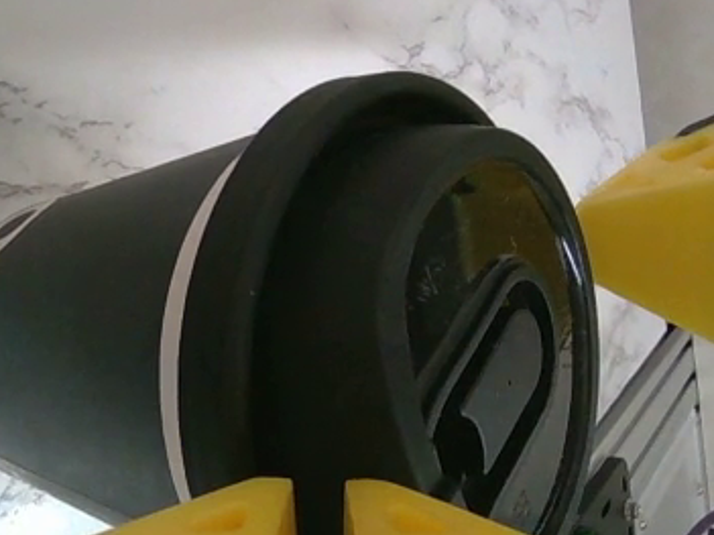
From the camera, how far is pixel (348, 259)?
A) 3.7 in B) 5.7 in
A)
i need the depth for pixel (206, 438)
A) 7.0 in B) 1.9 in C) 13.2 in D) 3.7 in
D)
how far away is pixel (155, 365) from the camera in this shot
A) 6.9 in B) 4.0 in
B)
